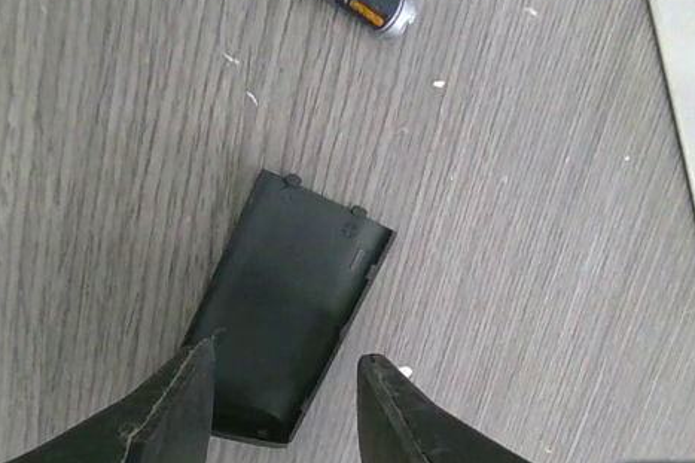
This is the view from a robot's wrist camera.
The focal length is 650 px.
Query: How far are the fingers' ends from the small dark cover plate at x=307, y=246?
Result: ~1.1 inches.
